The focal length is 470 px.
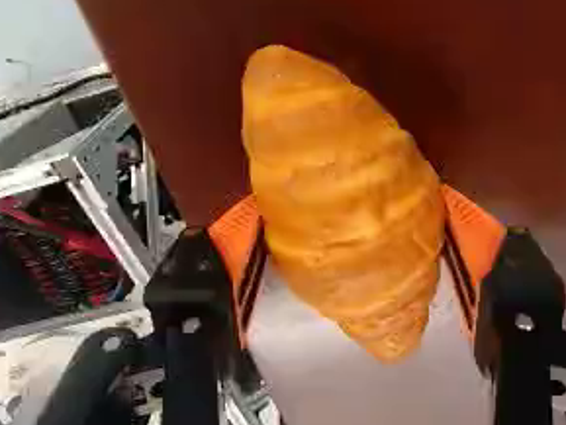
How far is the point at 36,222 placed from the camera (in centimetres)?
58.1

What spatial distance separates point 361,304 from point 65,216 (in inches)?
19.87

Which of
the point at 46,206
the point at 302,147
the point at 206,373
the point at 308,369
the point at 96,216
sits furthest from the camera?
the point at 46,206

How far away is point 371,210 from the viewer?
0.154 metres

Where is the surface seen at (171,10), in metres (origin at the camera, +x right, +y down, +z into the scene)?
(-0.040, -0.072, 0.166)

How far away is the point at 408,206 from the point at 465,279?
0.100 ft

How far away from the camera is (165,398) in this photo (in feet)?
0.392

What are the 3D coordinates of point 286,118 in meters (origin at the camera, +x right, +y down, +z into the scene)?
(0.001, -0.031, 0.150)

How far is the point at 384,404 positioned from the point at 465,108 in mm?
183

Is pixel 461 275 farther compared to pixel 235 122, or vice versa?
pixel 235 122

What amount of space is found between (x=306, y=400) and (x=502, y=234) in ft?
0.574

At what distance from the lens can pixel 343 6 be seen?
15.6 cm

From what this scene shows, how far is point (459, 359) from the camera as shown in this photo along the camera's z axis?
0.254 meters

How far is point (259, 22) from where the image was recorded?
16.3 cm

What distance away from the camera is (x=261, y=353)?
26.3 centimetres

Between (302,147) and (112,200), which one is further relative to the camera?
(112,200)

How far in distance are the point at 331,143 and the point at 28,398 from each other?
1.896ft

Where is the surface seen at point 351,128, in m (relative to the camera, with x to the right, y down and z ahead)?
(0.022, -0.028, 0.150)

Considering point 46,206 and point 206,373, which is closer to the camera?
point 206,373

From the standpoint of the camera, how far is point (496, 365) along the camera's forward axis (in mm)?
121

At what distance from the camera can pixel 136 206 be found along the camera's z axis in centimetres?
54.5

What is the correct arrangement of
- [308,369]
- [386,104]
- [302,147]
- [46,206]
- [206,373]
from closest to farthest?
[206,373], [302,147], [386,104], [308,369], [46,206]

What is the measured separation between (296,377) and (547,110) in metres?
0.189
